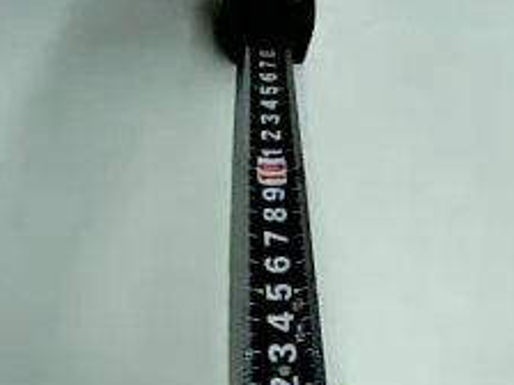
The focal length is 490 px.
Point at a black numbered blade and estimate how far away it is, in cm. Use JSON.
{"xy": [283, 379], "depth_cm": 13.0}
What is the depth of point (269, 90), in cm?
21.0
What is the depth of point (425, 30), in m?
0.271
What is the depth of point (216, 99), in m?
0.220
